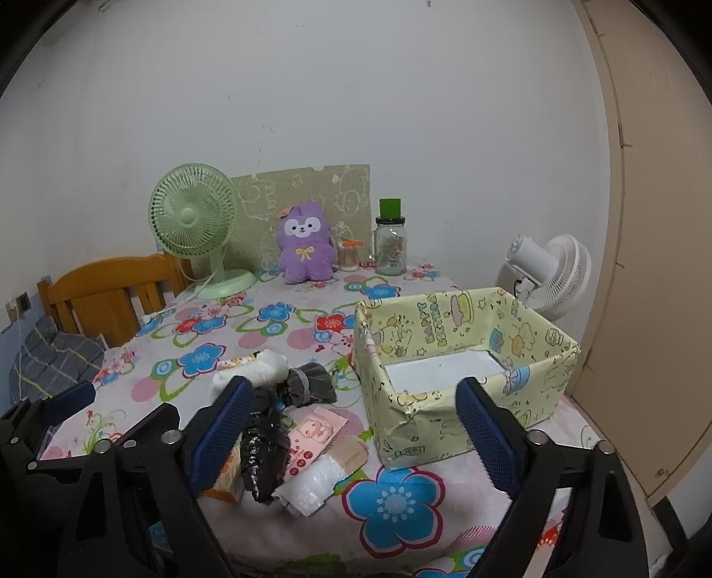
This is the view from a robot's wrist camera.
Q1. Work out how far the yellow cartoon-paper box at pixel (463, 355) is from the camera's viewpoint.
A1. Approximately 33.9 centimetres.

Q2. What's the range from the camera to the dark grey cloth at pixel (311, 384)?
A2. Roughly 28.2 centimetres.

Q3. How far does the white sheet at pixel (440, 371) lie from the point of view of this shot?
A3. 31.6 centimetres or so.

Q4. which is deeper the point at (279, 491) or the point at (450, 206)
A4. The point at (450, 206), by depth.

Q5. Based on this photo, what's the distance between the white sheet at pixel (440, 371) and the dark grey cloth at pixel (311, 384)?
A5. approx 15.5 centimetres

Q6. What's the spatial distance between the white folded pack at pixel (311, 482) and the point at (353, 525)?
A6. Around 5.1 centimetres.

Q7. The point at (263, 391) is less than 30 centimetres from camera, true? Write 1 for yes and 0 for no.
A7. 1

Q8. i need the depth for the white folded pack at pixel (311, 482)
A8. 18.7 centimetres from the camera.

